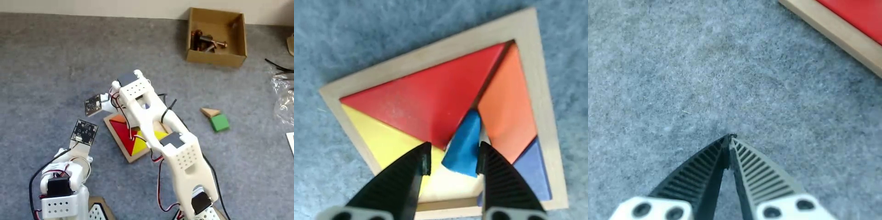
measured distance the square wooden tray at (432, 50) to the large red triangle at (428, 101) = 2.7 cm.
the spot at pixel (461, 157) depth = 11.2 cm.
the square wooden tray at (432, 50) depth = 9.9 cm.
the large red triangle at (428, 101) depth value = 11.1 cm.
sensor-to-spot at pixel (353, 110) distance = 12.3 cm.
